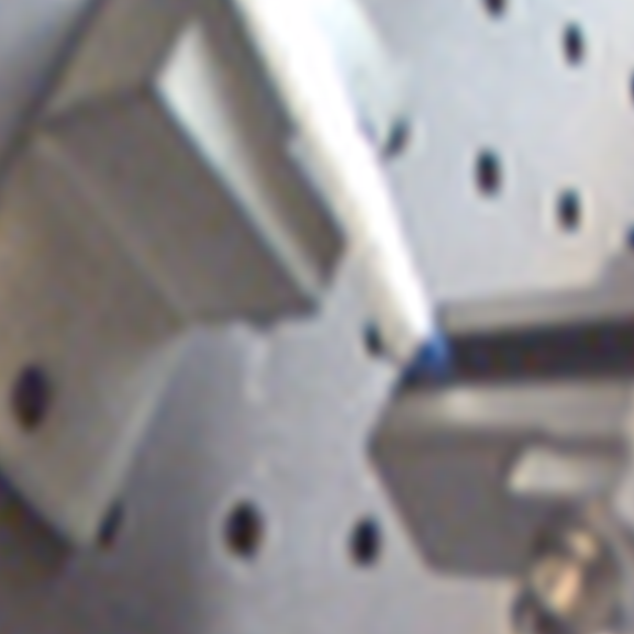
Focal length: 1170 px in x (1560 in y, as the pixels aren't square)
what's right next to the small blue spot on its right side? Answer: a dark bar or slot
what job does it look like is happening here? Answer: It looks like a pale rod or strip is being lined up with or fitted to a metal fixture, though the blur makes it hard to be sure.
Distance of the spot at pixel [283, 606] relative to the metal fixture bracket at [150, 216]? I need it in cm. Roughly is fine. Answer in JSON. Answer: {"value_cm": 5}
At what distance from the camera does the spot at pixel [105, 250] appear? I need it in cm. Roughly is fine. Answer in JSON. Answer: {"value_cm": 15}
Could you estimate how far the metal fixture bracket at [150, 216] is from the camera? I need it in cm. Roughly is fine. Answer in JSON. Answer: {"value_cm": 14}
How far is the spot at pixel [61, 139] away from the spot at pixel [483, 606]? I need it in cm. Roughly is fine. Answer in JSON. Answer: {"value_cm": 10}
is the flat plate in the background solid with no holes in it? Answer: No, the plate has a number of dark holes in it.
